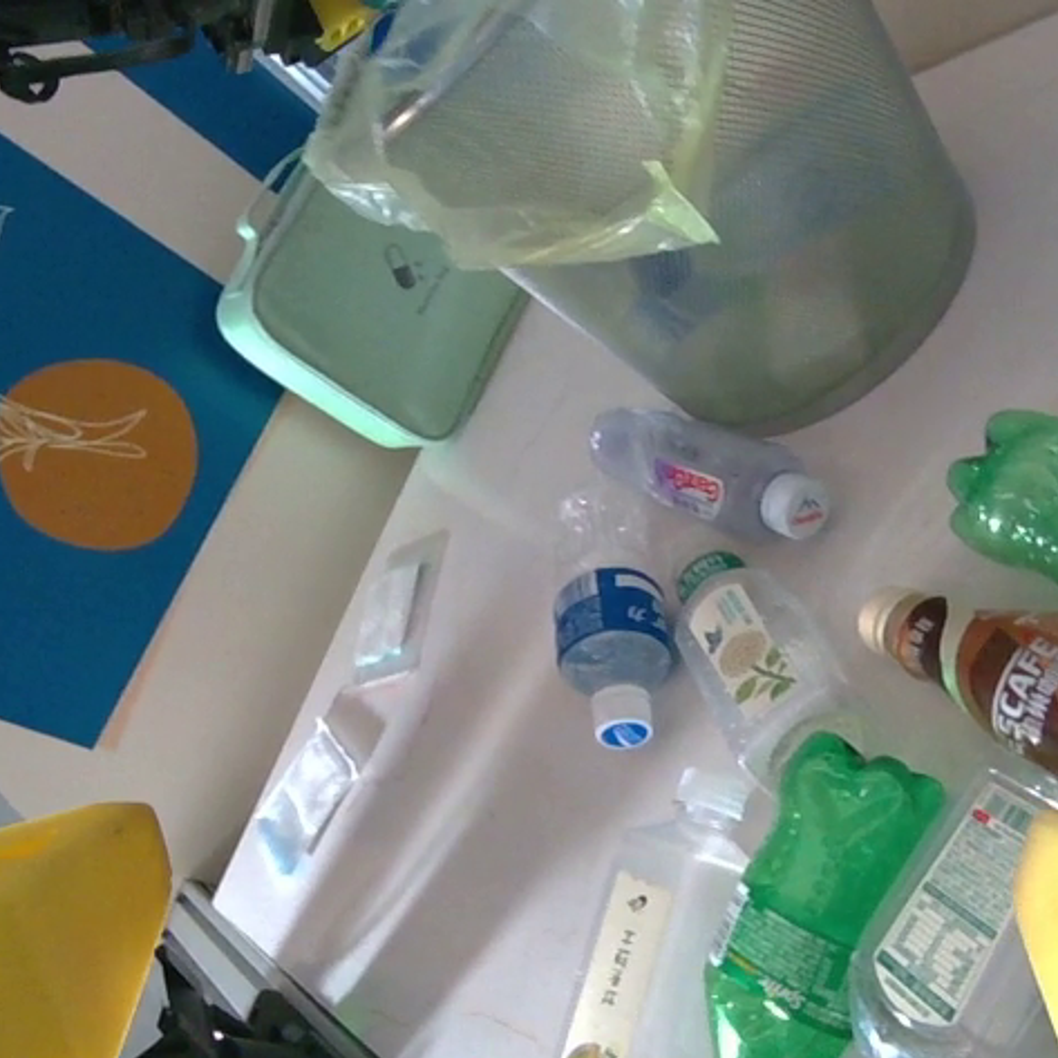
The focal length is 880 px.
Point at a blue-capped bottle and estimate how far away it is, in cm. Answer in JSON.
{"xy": [611, 627], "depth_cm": 46.1}
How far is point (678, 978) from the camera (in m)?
0.346
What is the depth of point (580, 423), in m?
0.686
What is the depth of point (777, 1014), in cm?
30.6
